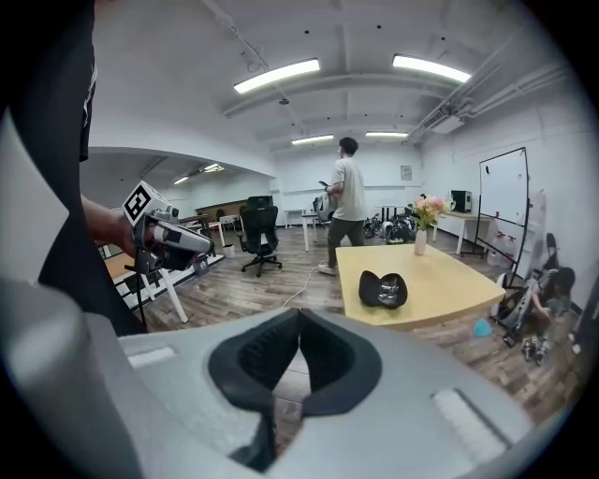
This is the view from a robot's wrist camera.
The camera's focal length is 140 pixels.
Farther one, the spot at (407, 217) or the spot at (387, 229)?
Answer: the spot at (407, 217)
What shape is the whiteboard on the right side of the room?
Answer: Rectangular
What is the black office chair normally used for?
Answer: It is used for sitting on, usually at a desk.
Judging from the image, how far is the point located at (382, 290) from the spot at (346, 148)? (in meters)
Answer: 1.59 m
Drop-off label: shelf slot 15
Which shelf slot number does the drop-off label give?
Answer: The label gives shelf slot 15.
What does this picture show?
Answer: A wide-angle view from a gripper shows a workspace with a person standing in it, a wooden-topped table with flowers and a dark open object on it, an office chair and a whiteboard.
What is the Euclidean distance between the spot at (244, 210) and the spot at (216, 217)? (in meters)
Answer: 5.63 m
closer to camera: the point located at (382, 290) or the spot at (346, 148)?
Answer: the point located at (382, 290)
